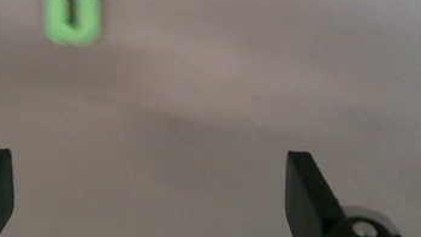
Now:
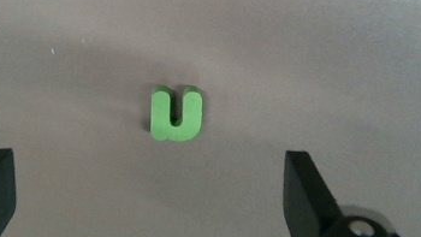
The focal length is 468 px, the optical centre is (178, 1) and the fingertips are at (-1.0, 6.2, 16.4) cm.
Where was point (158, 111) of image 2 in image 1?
[55, 13]
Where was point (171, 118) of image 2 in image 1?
[68, 21]
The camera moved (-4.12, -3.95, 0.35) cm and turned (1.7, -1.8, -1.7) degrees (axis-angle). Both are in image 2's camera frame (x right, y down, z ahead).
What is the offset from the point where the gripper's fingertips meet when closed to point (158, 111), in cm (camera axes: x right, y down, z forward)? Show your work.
Same point in image 1: (55, 13)
Lens distortion: small
With the camera's turn undone = (55, 13) rotated by (-1.7, 1.8, 1.7) degrees = (70, 23)
Disparity in x = 70 - 158 = -88 px
Pixels from centre = 70 - 178 = -108 px
Depth = (focal length * move right - pixels from centre * move ahead) / disparity = (468 * (-4.12) - (-108) * 0.35) / (-88) = (-1928.16 - (-37.8)) / (-88) = -1890.36 / (-88) = 21.5 cm
Right of the camera = (x - centre x) * depth / focal length = (158 - 178) * 21.5 / 468 = -0.9 cm
Down from the camera = (y - centre y) * depth / focal length = (111 - 1) * 21.5 / 468 = 5.1 cm
From the fingertips = (right, down, depth) - fingertips = (-0.9, 5.1, 21.5) - (-1.0, 6.2, 16.4) = (0.1, -1.1, 5.1) cm
Between the fingers? no
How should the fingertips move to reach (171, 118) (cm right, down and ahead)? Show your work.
Same point in image 1: (68, 21)
Lens distortion: small
With the camera's turn undone = (68, 21) rotated by (-1.7, 1.8, 1.7) degrees = (82, 32)
Disparity in x = 82 - 171 = -89 px
Pixels from centre = 82 - 178 = -96 px
Depth = (focal length * move right - pixels from centre * move ahead) / disparity = (468 * (-4.12) - (-96) * 0.35) / (-89) = (-1928.16 - (-33.6)) / (-89) = -1894.56 / (-89) = 21.3 cm
Right of the camera = (x - centre x) * depth / focal length = (171 - 178) * 21.3 / 468 = -0.3 cm
Down from the camera = (y - centre y) * depth / focal length = (118 - 1) * 21.3 / 468 = 5.3 cm
From the fingertips = (right, down, depth) - fingertips = (-0.3, 5.3, 21.3) - (-1.0, 6.2, 16.4) = (0.7, -0.9, 4.9) cm
Between the fingers? no
